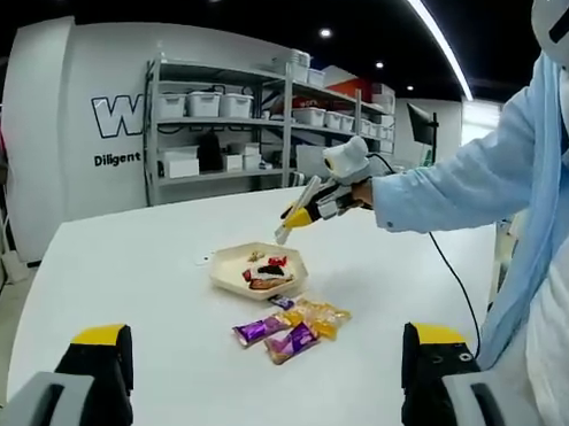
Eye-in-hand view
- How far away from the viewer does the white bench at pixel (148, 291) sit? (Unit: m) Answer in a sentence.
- Along the camera's viewing axis, the white bench at pixel (148, 291) is 0.420 m out.
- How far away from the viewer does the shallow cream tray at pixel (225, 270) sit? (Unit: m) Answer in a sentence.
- Along the camera's viewing axis, the shallow cream tray at pixel (225, 270) is 0.526 m out.
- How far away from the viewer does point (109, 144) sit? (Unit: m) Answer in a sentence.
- Along the camera's viewing axis, point (109, 144) is 1.982 m out.
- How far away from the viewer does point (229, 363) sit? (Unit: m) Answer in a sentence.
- Along the camera's viewing axis, point (229, 363) is 0.285 m out.
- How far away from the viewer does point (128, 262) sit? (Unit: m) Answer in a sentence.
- Along the camera's viewing axis, point (128, 262) is 0.517 m out.
